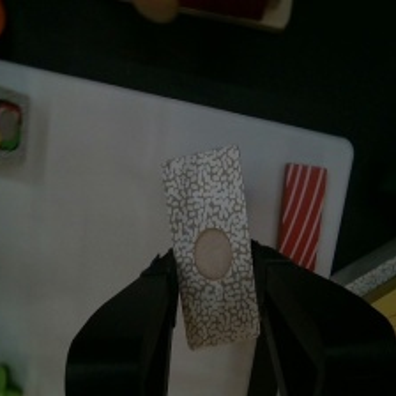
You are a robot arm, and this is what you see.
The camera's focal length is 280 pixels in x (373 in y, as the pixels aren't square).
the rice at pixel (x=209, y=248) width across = 0.04 meters.
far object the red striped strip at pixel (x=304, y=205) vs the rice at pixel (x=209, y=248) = The red striped strip.
